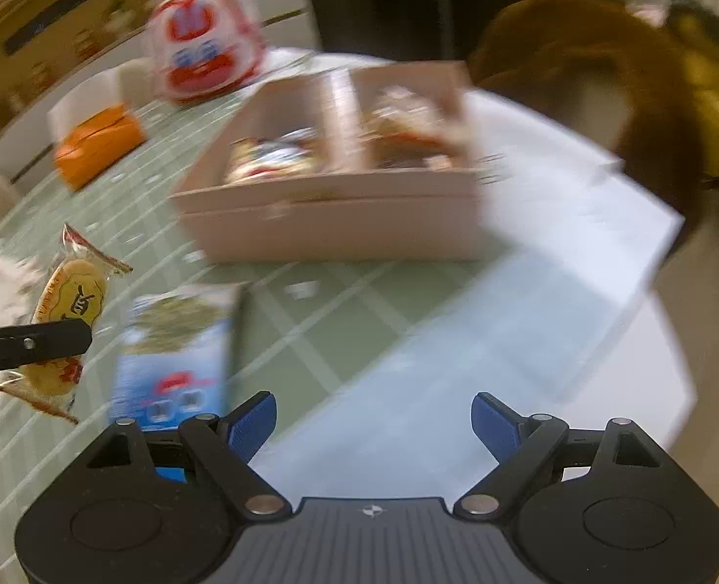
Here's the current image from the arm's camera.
**Find a brown furry chair and give the pixel.**
column 612, row 78

**80 mm: is the point at column 331, row 481 farther than that from the camera? Write 1 for yes and 0 for no.**
1

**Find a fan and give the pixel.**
The camera can't see the fan from here.

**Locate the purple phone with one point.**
No purple phone in view, so I can't say.

**Give a pixel on a blue-and-green snack bag, and its distance along the optical axis in mm.**
column 177, row 352, 200 mm

